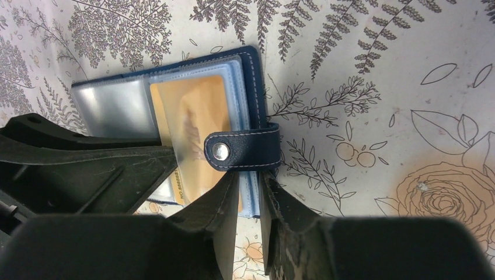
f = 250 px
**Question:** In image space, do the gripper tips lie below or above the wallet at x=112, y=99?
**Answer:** below

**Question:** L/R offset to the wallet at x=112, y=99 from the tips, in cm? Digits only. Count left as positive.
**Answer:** +10

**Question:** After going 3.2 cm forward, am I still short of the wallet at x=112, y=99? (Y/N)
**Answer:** Y

